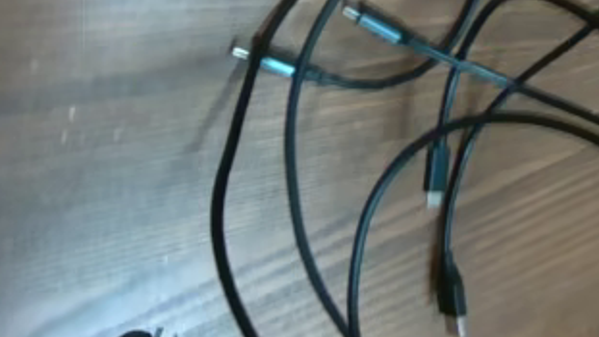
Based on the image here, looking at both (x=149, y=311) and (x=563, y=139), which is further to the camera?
(x=563, y=139)

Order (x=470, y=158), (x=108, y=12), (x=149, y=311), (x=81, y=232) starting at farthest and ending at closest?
(x=470, y=158) → (x=149, y=311) → (x=81, y=232) → (x=108, y=12)

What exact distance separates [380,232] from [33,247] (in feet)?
0.54

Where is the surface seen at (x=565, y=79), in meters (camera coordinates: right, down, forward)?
(0.154, -0.051, 0.344)

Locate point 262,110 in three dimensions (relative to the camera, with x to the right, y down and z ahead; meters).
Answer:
(-0.016, -0.027, 0.294)

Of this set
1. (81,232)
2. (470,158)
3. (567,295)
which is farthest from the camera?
(567,295)

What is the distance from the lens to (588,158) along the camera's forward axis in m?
0.37

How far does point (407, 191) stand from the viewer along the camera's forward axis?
1.093 ft

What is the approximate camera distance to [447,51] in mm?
314

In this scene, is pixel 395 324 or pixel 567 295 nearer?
pixel 395 324

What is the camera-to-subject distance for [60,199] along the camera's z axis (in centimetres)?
27.9

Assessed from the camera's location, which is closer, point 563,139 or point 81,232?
point 81,232

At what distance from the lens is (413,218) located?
1.116 ft

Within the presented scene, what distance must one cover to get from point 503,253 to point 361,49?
161 mm

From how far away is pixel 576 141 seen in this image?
362 millimetres

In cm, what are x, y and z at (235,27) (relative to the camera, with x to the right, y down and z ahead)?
(-2.7, -6.2, 27.8)

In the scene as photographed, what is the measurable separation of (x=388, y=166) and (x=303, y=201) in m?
0.05

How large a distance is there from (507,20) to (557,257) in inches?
6.34

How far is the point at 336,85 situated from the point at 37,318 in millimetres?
168

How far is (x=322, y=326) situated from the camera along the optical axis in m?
0.34

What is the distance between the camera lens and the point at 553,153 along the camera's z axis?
35.9 cm

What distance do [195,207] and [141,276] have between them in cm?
4.0

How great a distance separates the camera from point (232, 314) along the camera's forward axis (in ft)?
1.06
